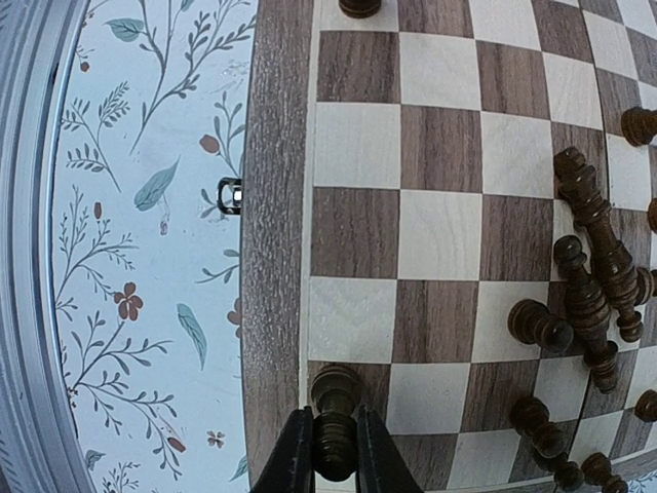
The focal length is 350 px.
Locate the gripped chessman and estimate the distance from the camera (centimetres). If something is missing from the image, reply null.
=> (337, 395), 10.4 cm
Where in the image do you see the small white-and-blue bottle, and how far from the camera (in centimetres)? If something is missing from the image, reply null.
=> null
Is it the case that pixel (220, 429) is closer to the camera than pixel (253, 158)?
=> no
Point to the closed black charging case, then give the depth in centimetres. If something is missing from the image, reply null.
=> null
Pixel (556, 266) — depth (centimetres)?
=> 11.2 cm
